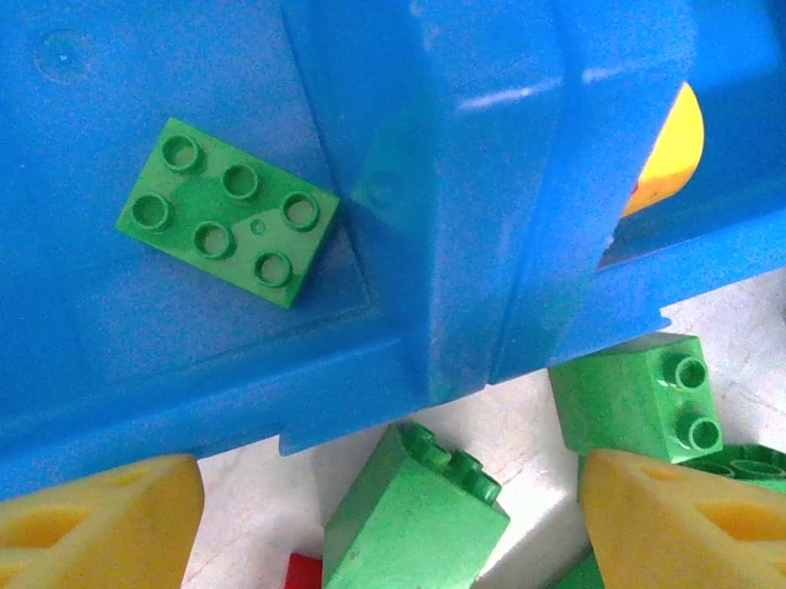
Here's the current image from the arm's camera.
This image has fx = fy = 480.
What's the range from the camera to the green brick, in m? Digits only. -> 0.120
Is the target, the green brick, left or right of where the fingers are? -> left
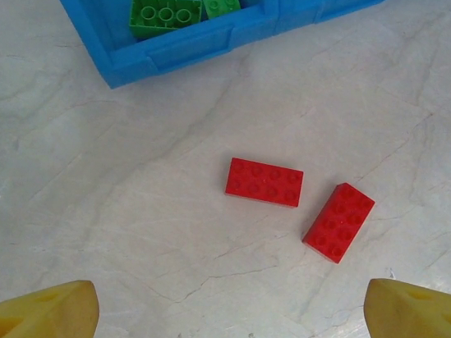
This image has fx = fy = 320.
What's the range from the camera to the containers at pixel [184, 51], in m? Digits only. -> 0.267
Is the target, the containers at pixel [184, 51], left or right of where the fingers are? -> left
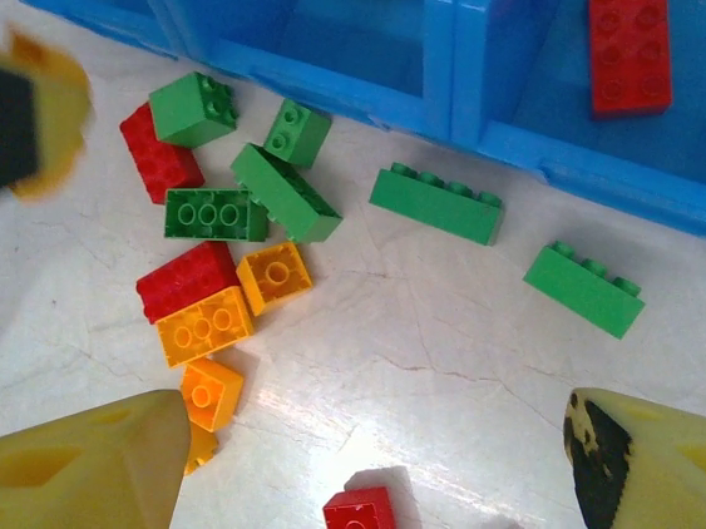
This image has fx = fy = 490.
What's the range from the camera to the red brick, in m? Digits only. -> 0.222
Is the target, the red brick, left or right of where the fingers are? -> right
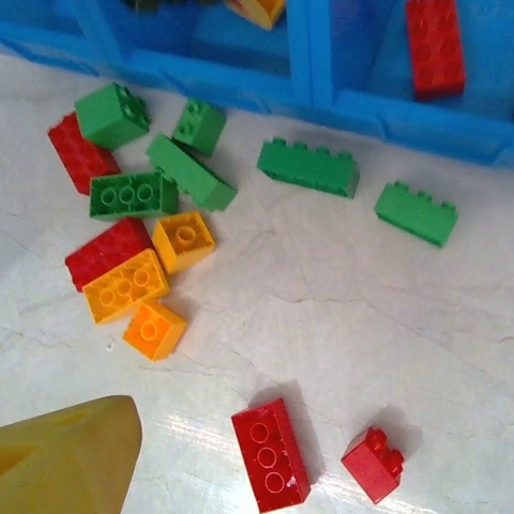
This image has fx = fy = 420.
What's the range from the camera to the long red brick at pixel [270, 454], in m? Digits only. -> 0.271
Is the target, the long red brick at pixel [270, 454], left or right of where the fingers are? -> left
